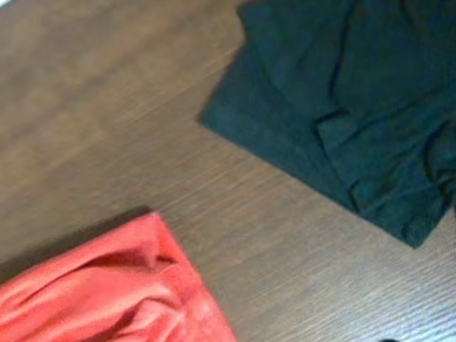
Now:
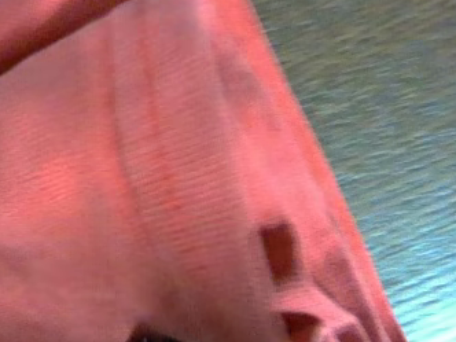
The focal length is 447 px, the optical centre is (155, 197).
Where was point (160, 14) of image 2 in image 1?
[153, 277]
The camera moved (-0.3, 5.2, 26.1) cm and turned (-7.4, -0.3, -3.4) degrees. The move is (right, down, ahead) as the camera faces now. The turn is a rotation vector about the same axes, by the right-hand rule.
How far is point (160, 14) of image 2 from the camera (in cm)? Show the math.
Same point in image 1: (153, 277)
Lens distortion: small
Corrected for the turn = (153, 277) rotated by (7.4, 0.3, 3.4) degrees = (152, 218)
Parallax in y = 218 - 14 = 204 px
Pixels from centre = 218 - 197 = 21 px
Depth = (focal length * move down - pixels from centre * move ahead) / parallax = (447 * 5.2 - 21 * 26.1) / 204 = (2324.4 - 548.1) / 204 = 1776.3 / 204 = 8.7 cm
